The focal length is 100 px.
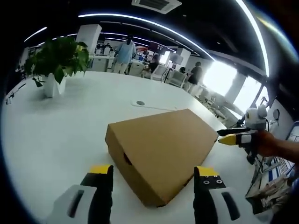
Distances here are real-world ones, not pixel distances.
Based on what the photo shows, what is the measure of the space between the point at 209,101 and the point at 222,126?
3.354 m

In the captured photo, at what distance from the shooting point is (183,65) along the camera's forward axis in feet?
15.654

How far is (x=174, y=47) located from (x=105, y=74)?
6011 mm

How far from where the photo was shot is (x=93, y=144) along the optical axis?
0.215 meters

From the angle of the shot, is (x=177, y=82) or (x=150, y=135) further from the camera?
(x=177, y=82)

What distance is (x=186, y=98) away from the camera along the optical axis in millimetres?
836

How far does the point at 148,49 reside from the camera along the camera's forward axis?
93.84 inches

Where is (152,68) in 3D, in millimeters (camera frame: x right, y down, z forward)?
(-44, -1410, 2345)

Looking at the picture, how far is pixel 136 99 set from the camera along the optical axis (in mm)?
490

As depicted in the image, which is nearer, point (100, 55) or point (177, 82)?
point (177, 82)

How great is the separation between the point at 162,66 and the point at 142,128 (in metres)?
2.514

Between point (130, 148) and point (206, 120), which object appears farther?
point (206, 120)

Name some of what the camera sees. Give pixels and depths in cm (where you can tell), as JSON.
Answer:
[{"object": "white desk", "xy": [51, 126]}, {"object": "closed brown box", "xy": [156, 152], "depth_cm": 15.1}, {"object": "plant", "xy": [56, 58]}]

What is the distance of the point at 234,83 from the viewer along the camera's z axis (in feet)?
9.860

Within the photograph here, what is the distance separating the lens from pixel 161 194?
98 mm

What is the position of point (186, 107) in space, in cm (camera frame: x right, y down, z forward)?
(22.0, -9.4, 64.0)

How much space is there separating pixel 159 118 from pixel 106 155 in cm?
15.7

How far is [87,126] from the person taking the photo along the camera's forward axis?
0.250 meters
